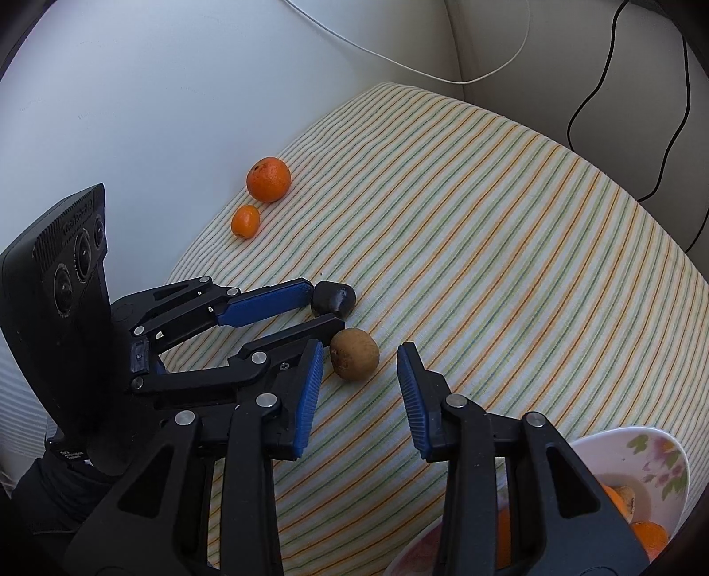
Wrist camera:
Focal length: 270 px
Looking through the camera, point (367, 327) is about 14.8 cm away.
From the viewpoint of this photo, point (581, 196) is 12.3 cm away.
Straight-line distance, point (251, 100) to point (477, 145): 19.9 cm.
Point (199, 98) lies at roughly 16.6 cm from the camera.
Taking point (513, 171) as the reference, point (251, 100) is farther away by 4.9 cm.
Of point (544, 386) and point (477, 145), the lower depth value goes to point (544, 386).
A string stretched from point (544, 386) to point (513, 171) would measure 13.2 cm.
